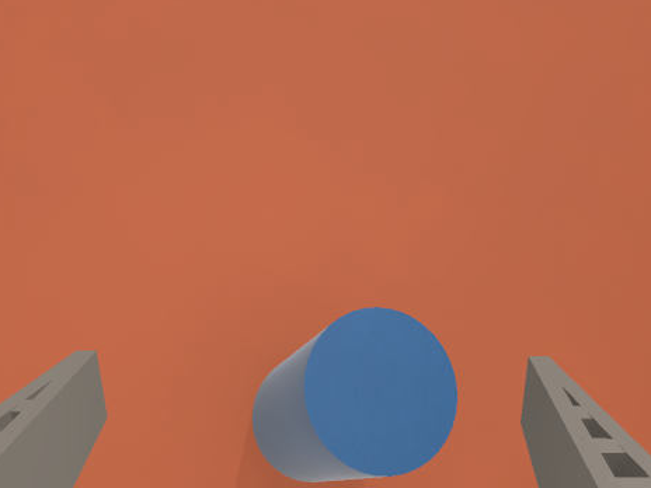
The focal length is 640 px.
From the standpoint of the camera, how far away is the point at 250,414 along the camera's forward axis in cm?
15.9

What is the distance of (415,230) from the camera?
19.1 centimetres

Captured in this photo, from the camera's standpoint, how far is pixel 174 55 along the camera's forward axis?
188 mm

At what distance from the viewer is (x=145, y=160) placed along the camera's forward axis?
0.17 metres

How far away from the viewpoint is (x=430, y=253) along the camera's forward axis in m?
0.19

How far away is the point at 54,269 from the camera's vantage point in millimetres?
158

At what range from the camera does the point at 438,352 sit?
0.413ft

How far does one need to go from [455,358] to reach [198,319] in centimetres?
7.2

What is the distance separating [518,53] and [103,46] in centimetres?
14.4

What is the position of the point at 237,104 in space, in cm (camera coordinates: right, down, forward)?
(-2.6, -4.1, 18.8)

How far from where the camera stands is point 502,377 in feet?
0.60

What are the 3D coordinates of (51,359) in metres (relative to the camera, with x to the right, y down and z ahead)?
(-0.062, 0.026, 0.151)
